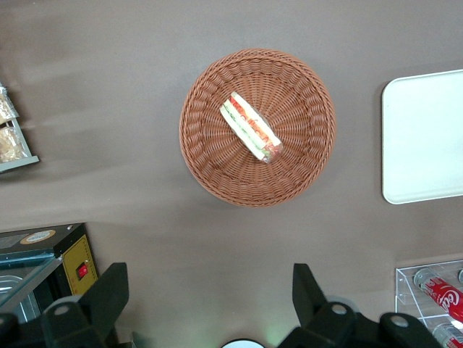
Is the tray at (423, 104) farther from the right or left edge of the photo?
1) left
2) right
1
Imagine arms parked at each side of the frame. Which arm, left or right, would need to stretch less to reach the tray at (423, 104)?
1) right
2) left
1
